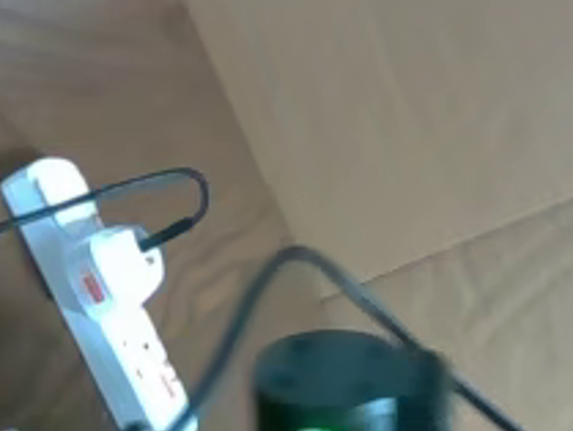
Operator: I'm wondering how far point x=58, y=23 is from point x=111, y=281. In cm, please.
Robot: The distance is about 27.0 centimetres.
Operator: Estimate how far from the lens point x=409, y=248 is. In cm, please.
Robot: I'd say 92.8 centimetres.
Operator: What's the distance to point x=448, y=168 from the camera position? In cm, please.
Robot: Estimated at 90.3 centimetres.
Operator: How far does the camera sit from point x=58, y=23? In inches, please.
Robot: Approximately 27.9 inches.
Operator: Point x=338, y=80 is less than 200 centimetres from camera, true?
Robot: yep
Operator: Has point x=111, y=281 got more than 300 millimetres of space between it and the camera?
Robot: yep
